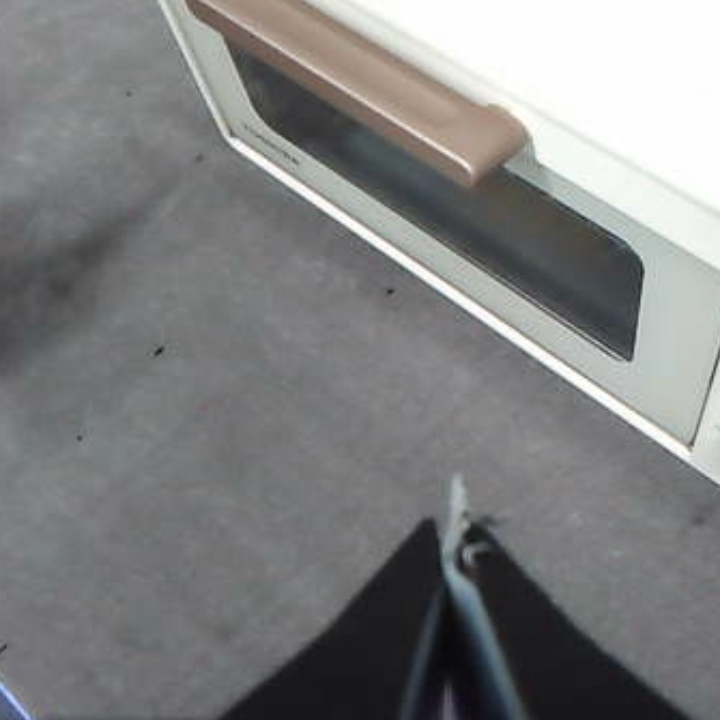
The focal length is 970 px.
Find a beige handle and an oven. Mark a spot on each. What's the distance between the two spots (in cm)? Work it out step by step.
Beige handle: pixel (362, 78), depth ≈ 31.3 cm
Oven: pixel (652, 37), depth ≈ 29.6 cm
Gap in the image plane ≈ 9.0 cm
Depth gap = 31.3 - 29.6 = 1.7 cm
Total distance = √(gap in the image plane² + depth gap²) = √(9.0² + 1.7²) = 9.2 cm
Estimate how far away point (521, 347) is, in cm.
44.8
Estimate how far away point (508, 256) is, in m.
0.396
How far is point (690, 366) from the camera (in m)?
0.353
